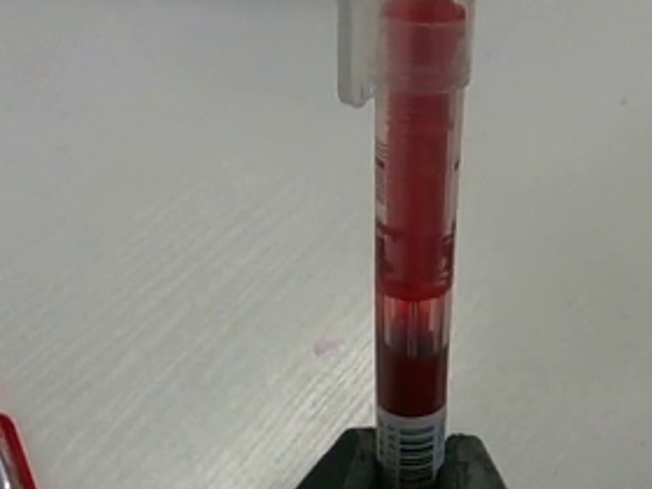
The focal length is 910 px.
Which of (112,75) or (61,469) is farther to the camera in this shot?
(112,75)

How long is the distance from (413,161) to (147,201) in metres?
0.26

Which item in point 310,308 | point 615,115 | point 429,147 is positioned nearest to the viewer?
point 429,147

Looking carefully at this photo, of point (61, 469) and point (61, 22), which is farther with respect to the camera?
point (61, 22)

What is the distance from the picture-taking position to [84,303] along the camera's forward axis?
331mm

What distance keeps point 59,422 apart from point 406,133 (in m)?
0.23

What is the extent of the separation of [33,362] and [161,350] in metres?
0.04

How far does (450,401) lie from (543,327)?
5.4 cm

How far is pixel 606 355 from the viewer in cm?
35.9

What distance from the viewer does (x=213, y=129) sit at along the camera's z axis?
377 mm

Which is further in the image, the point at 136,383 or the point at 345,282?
the point at 345,282

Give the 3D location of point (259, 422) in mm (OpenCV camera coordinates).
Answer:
(-23, 63, 320)

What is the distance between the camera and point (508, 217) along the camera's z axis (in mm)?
384

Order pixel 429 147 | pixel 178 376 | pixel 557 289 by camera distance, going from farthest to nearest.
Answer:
pixel 557 289, pixel 178 376, pixel 429 147

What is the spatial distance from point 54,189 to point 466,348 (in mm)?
164

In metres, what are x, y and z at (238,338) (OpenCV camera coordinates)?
(-0.031, 0.035, 0.334)

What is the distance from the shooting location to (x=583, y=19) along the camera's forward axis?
452 millimetres

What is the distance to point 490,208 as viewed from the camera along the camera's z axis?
384 millimetres

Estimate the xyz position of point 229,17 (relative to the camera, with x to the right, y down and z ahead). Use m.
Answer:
(-0.039, -0.095, 0.407)

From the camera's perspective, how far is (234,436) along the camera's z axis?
31.5 centimetres

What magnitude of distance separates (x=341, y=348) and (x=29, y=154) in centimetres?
13.5

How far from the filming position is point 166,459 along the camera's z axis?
1.008ft

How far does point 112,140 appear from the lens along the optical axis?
366 mm
